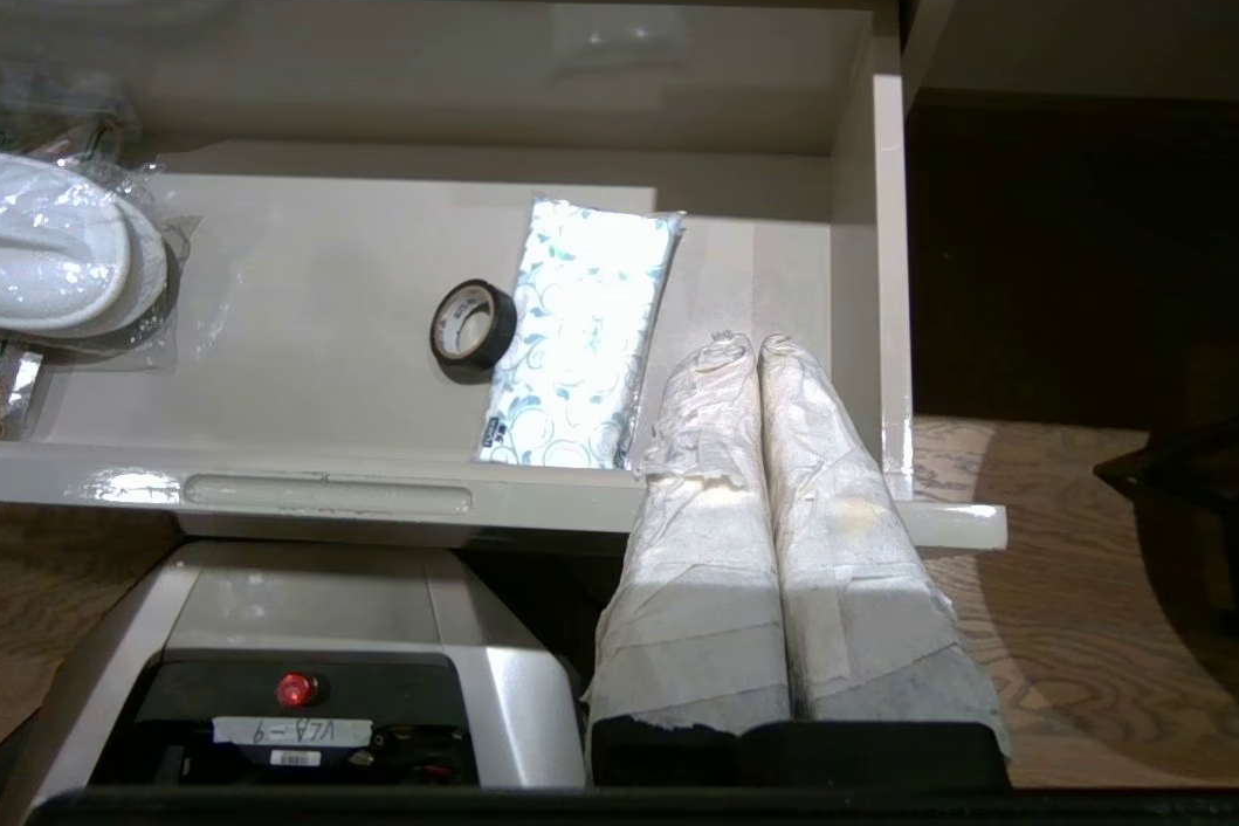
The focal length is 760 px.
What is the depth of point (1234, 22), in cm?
46.0
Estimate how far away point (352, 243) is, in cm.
55.5
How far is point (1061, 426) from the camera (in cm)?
90.8
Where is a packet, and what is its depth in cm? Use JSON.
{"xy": [580, 334], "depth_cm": 50.1}
